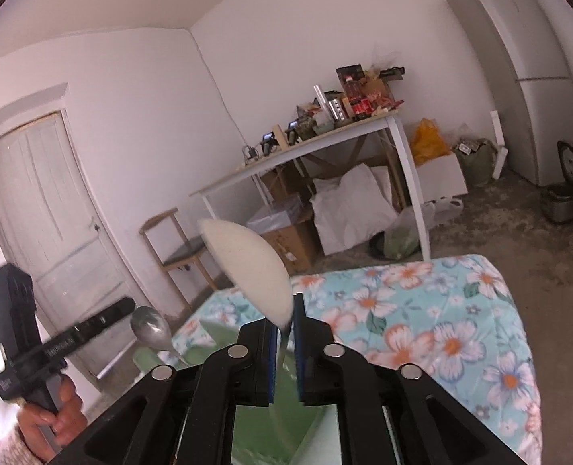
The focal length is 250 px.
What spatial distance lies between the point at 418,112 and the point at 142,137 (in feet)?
7.311

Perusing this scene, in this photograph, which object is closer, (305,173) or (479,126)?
(479,126)

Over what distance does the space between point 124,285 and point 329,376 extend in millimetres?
1969

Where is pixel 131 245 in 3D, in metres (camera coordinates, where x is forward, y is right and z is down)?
(1.525, -1.114, 0.083)

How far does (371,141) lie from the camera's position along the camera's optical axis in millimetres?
1758

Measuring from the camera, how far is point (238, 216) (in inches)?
92.45

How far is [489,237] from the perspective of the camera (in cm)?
94.4

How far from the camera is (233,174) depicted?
1213mm

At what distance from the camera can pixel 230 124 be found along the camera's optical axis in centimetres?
246.4

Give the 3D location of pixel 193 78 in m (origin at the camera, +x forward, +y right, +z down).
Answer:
(2.127, -0.987, -1.659)

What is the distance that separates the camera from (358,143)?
1.722 m

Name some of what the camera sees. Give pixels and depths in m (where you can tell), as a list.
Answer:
- white ladle [249,268]
- metal spoon [151,327]: 0.193 m

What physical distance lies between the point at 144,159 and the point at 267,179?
1.026 m

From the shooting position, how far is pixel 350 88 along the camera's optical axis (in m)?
1.200

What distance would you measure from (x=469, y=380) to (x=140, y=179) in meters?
2.033

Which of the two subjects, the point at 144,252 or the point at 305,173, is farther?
the point at 305,173

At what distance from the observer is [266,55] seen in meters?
1.940

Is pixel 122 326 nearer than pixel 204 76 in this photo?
Yes
